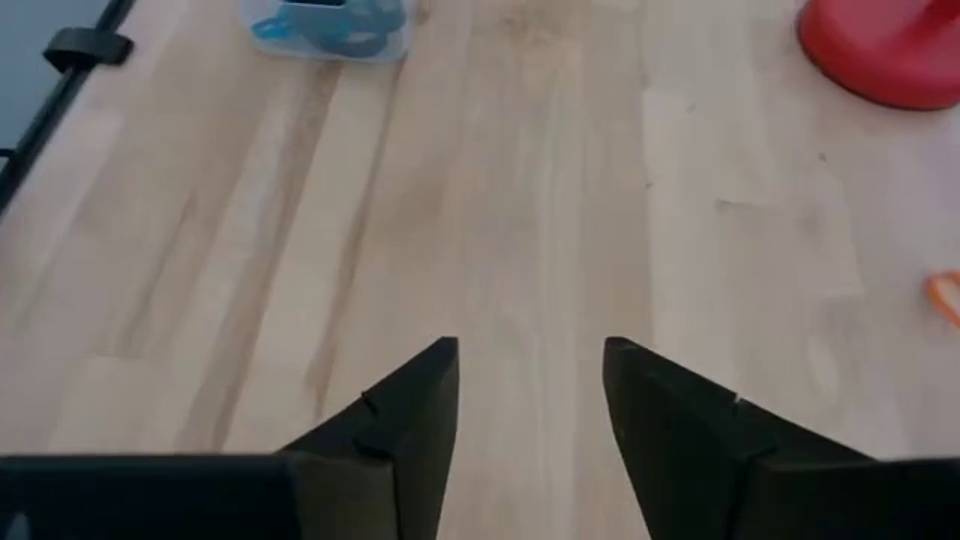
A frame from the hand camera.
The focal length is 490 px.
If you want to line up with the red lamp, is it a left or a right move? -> The lateral correction needed for the red lamp is to the right.
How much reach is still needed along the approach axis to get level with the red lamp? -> The gripper's remaining advance to be level with the red lamp is 31.2 centimeters.
